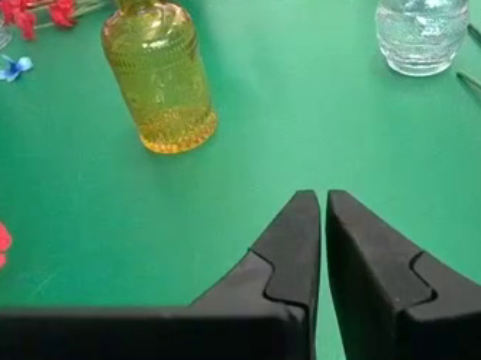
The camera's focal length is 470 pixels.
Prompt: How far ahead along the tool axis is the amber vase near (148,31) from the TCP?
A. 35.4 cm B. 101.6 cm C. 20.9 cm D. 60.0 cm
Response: C

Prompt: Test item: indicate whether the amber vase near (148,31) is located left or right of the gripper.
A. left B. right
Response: A

